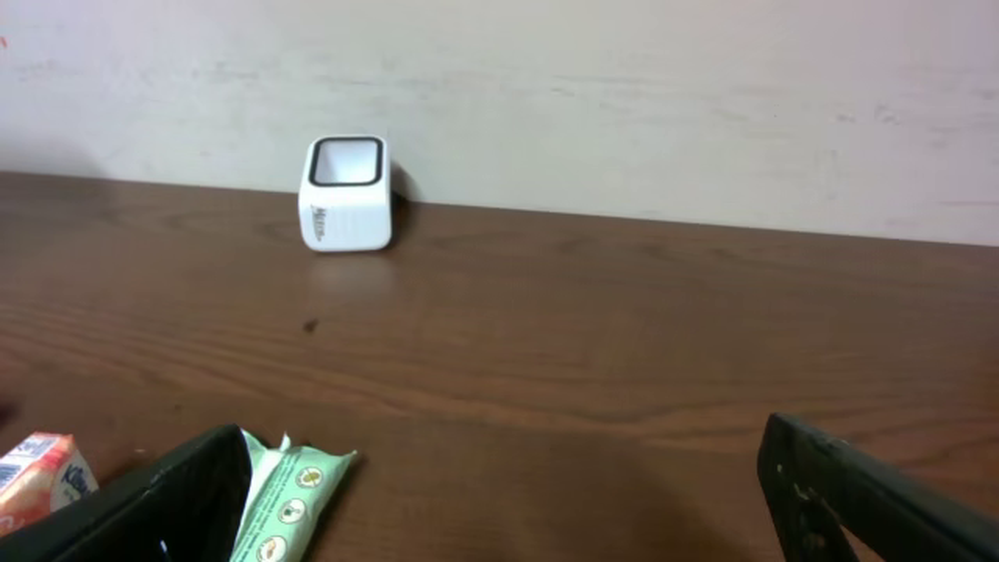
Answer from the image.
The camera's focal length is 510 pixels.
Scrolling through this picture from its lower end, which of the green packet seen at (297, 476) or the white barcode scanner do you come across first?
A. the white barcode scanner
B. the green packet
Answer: B
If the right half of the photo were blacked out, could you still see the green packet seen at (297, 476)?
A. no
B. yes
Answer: B
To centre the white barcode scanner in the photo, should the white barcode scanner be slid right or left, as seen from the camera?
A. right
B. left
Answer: A
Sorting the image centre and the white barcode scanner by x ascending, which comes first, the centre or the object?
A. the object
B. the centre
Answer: A
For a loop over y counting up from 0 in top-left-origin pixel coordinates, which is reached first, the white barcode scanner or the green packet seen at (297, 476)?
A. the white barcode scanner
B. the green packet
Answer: A
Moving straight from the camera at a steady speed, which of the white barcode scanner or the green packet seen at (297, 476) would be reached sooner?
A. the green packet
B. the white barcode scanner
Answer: A
